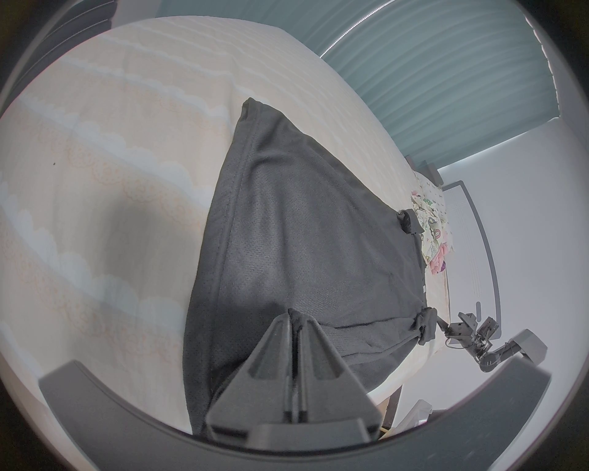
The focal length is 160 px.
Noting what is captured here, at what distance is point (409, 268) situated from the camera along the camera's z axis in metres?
0.304

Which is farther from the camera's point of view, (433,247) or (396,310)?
(433,247)

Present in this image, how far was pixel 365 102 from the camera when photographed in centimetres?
108.3

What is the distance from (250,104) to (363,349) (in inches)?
11.27

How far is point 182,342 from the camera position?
6.7 cm

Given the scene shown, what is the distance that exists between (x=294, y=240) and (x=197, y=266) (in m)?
0.074

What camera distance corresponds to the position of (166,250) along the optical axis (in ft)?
0.247

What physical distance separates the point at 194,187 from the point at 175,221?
27 millimetres

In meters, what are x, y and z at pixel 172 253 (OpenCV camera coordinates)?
(-0.068, 0.010, 0.077)

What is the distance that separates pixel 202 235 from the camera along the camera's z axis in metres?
0.091

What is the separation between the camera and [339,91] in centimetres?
47.2

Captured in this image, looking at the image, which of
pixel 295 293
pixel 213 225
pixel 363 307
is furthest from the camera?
pixel 363 307

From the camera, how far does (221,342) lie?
0.256 ft

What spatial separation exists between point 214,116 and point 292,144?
0.085m

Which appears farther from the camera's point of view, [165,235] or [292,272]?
[292,272]

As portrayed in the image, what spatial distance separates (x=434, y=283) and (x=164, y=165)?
972mm

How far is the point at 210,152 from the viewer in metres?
0.106

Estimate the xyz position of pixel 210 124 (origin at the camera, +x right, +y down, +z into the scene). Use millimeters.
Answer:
(-71, -96, 111)

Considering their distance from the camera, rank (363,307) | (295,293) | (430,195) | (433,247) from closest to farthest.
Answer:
(295,293)
(363,307)
(433,247)
(430,195)

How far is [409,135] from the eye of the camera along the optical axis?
4.037 ft

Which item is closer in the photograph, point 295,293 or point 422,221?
point 295,293

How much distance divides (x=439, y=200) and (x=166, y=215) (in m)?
1.844

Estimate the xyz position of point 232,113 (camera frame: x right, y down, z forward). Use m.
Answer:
(-0.060, -0.120, 0.128)
